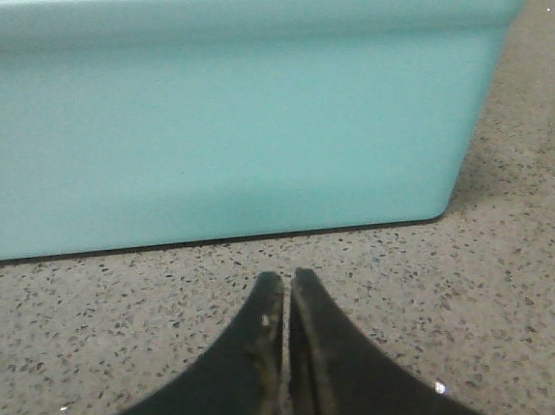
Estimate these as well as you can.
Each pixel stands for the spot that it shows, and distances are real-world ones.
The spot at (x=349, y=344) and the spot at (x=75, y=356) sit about 117 mm from each other.
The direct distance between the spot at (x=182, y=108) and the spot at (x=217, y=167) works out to 27 mm.
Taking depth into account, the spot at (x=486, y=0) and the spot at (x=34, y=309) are 188 mm apart.
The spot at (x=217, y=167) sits 176 mm from the camera.
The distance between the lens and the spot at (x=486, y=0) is 149 mm.
